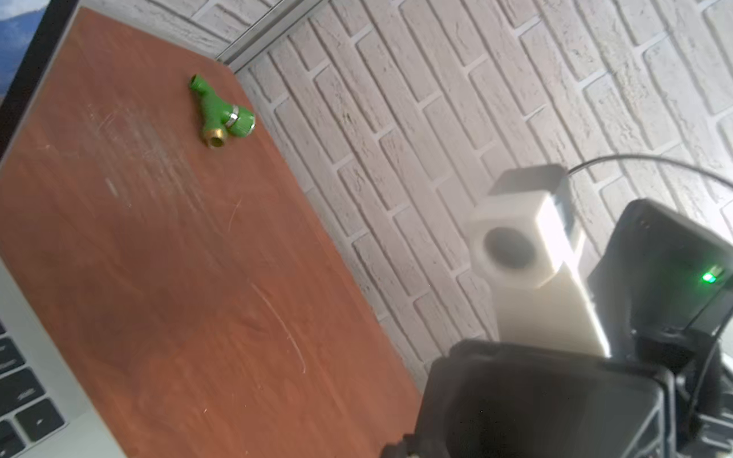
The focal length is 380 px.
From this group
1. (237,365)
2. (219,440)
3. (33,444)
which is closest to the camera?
(33,444)

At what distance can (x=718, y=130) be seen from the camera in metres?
0.511

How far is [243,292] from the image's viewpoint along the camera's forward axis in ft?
1.390

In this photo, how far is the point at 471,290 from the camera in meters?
0.664

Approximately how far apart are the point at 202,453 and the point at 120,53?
0.406 metres

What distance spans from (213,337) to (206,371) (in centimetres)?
3.1

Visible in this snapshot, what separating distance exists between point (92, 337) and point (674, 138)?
0.723m

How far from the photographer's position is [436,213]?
66.5 centimetres

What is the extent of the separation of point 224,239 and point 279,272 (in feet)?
0.257

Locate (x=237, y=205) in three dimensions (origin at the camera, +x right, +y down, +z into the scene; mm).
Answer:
(-153, -26, 495)

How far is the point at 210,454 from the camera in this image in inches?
11.76

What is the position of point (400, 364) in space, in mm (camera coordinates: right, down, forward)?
(61, 217, 650)

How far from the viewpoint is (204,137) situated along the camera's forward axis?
0.509m

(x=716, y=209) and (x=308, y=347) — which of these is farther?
(x=716, y=209)

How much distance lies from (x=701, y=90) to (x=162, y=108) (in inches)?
28.63

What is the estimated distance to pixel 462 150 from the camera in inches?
25.02

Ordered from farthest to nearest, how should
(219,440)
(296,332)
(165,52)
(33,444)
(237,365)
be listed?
(165,52)
(296,332)
(237,365)
(219,440)
(33,444)

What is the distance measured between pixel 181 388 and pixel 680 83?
714 millimetres

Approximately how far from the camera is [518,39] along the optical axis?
0.586 m

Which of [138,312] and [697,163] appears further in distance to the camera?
[697,163]

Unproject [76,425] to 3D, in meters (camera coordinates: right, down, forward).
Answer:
(-0.162, 0.105, 0.240)

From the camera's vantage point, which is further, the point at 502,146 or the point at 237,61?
the point at 237,61

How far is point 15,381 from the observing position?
0.752ft
